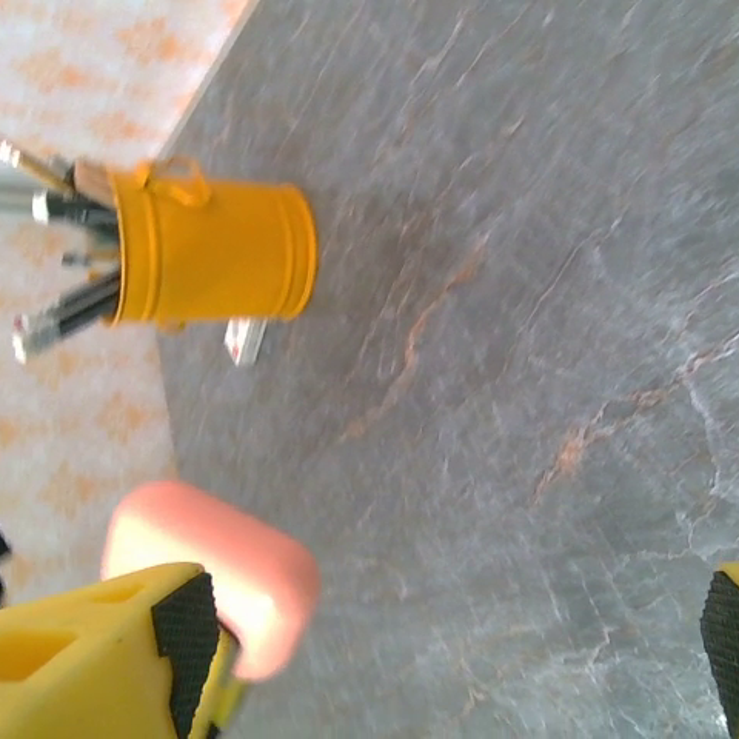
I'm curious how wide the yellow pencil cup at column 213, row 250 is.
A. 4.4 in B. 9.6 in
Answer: A
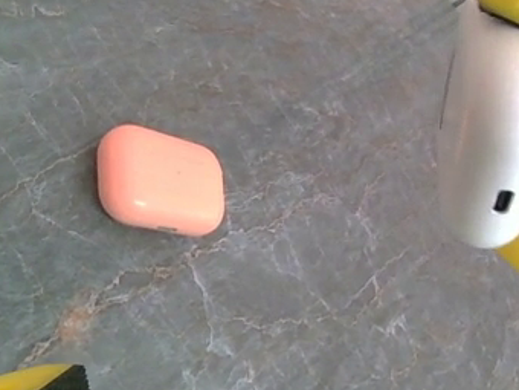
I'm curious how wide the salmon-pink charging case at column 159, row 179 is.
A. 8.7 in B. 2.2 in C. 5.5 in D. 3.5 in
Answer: B
